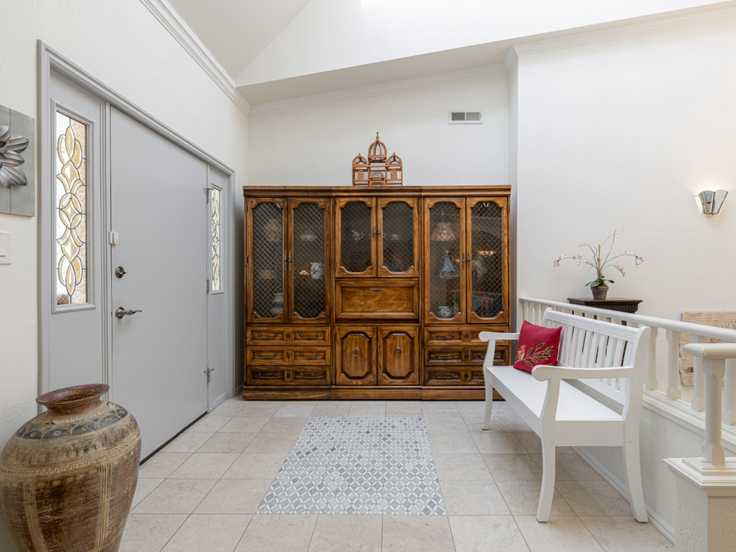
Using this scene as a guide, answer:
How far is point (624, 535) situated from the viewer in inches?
62.8

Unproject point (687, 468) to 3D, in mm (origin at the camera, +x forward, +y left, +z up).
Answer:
(1047, -907, -546)

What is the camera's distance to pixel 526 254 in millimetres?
3496

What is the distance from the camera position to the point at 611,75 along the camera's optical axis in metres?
3.45

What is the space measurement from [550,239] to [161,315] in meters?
3.25

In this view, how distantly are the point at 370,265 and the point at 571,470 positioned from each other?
211 cm

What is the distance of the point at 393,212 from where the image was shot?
3452mm

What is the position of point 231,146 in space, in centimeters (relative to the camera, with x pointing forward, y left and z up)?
(356, 127, 120)

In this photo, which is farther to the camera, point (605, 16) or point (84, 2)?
point (605, 16)

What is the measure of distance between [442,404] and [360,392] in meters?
0.73

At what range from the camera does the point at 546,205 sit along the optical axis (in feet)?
11.4

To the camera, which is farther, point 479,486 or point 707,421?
point 479,486

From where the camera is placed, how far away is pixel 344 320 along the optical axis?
11.3ft

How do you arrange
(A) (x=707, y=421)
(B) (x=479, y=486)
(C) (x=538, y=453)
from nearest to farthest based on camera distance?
(A) (x=707, y=421) < (B) (x=479, y=486) < (C) (x=538, y=453)

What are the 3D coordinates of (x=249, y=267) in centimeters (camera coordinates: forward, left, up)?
(347, 107, 8)

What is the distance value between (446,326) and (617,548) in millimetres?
2027

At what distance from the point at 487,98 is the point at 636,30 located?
1.35m

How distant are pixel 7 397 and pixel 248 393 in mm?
2089

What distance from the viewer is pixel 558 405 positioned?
77.9 inches

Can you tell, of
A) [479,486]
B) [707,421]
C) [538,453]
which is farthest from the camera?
[538,453]

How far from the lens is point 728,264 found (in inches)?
130

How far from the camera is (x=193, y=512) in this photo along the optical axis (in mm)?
1805

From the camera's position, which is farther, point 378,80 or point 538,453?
point 378,80
